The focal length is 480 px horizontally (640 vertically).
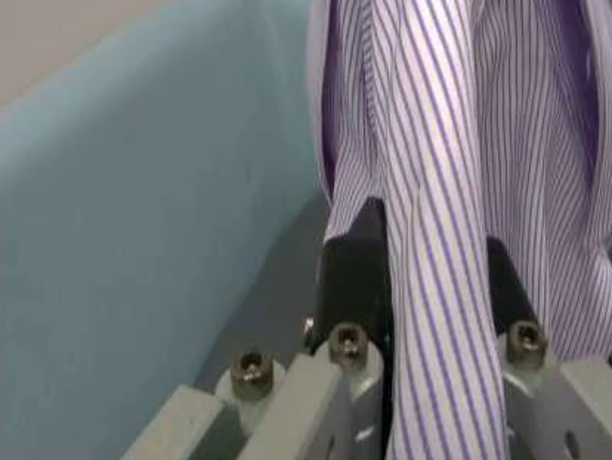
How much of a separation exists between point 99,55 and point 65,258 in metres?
0.222

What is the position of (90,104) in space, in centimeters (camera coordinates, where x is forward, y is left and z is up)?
(66.7, 28.3, 12.5)

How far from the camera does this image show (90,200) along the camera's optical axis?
652mm

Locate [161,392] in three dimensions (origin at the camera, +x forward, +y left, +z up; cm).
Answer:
(74.5, 21.4, -18.4)

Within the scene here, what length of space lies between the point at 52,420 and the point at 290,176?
525 millimetres

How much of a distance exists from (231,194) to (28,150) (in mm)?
324

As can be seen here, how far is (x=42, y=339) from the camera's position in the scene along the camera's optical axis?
605 mm

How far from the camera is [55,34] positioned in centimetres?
67.5

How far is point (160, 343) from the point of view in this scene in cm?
74.6

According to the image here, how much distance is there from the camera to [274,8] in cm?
93.1

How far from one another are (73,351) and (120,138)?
0.219 meters

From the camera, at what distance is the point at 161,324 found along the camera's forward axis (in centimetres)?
74.8

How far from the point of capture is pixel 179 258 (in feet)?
2.533

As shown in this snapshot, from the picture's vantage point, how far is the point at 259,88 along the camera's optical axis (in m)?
0.915

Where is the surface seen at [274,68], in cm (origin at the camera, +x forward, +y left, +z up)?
(94.9, 5.9, 23.6)

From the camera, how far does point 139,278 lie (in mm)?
716

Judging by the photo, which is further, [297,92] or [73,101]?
[297,92]

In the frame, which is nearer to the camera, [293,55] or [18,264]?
[18,264]

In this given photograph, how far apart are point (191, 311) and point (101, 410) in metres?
0.175

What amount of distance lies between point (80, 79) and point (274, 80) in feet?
1.227
